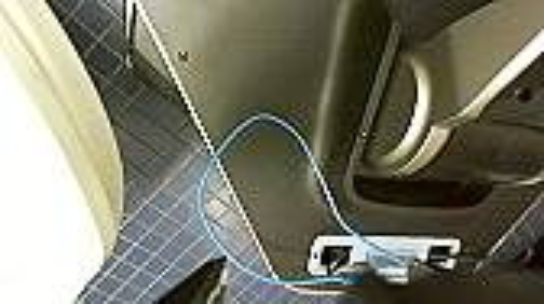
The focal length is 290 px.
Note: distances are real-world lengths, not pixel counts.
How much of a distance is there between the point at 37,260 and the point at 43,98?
0.126 meters

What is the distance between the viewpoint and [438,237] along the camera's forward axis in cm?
39.2

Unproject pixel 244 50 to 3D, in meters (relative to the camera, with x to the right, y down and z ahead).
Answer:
(-0.022, -0.103, 0.274)

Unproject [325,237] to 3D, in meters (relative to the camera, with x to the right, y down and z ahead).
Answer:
(0.069, 0.094, 0.348)

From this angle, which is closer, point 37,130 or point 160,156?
point 37,130

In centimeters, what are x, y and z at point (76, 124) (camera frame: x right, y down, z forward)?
(-10.7, -2.0, 16.2)

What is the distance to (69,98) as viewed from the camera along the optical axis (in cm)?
16.3

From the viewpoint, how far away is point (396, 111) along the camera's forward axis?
0.262m

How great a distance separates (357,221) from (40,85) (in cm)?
32.6

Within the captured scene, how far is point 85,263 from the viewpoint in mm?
177

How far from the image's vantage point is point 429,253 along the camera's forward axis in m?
0.394

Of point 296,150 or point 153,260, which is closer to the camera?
point 296,150

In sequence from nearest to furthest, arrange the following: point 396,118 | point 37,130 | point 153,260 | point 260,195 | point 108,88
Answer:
point 37,130, point 396,118, point 260,195, point 108,88, point 153,260

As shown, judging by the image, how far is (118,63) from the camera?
520mm

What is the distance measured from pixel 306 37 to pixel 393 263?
283 mm

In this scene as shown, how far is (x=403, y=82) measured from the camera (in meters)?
0.257

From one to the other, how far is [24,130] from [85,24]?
1.469 ft

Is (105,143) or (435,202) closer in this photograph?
(105,143)

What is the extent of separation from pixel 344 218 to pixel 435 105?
0.169 m

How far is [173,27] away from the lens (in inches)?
10.13

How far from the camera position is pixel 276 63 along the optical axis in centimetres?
28.2

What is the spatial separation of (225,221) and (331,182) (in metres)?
0.420

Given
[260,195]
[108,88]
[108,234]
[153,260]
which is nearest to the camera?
[108,234]
